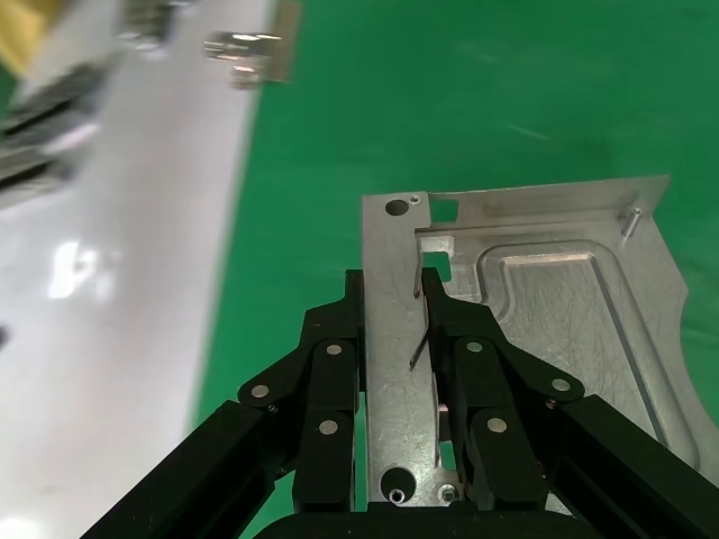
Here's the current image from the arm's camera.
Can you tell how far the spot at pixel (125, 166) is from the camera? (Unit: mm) roughly 396 mm
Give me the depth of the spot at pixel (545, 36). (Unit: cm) roughly 24.5 cm
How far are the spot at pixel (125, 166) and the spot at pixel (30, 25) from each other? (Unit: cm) roughly 27.5 cm
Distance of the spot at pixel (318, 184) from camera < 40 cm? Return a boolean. true
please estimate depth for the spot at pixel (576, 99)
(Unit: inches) roughly 9.0 in
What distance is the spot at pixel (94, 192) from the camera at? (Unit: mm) roughly 392 mm
